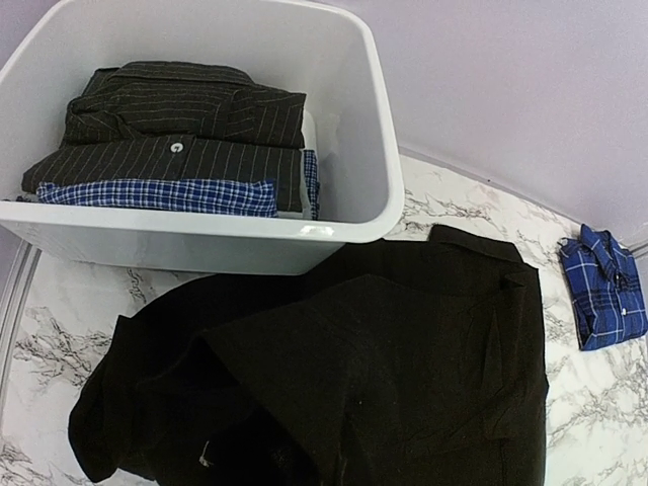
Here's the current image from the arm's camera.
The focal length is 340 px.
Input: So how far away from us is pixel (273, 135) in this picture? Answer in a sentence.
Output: Pixel (273, 135) is at a depth of 323 mm.
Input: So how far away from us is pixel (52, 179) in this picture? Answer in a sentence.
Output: Pixel (52, 179) is at a depth of 221 mm.
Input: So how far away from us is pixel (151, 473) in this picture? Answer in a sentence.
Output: Pixel (151, 473) is at a depth of 232 mm.
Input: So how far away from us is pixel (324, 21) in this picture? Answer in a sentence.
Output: Pixel (324, 21) is at a depth of 308 mm.
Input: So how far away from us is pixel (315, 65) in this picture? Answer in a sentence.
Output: Pixel (315, 65) is at a depth of 359 mm.
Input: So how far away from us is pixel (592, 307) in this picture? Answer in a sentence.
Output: Pixel (592, 307) is at a depth of 441 mm.
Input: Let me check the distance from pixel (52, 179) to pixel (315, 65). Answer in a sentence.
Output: From pixel (52, 179) to pixel (315, 65) it is 303 mm.
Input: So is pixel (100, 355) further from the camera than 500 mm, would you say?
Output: no
